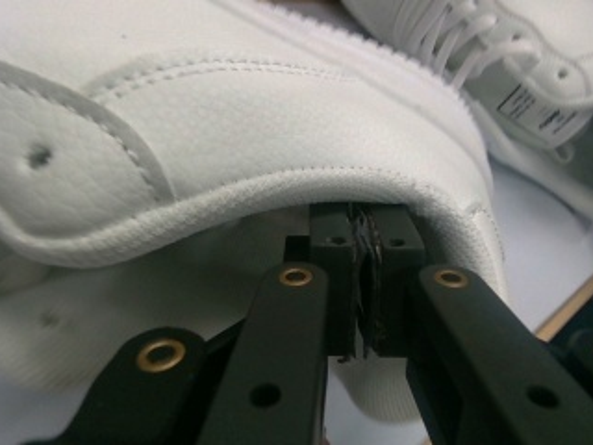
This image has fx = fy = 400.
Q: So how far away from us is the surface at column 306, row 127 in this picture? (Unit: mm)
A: Approximately 94mm.
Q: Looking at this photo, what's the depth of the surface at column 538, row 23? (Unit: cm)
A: Approximately 20.3cm.
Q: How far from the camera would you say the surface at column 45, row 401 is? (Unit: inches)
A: Approximately 4.6in.
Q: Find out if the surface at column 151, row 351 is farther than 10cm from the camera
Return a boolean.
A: False
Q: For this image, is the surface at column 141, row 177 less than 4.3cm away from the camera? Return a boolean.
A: False
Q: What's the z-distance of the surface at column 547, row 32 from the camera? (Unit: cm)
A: Approximately 20.1cm.
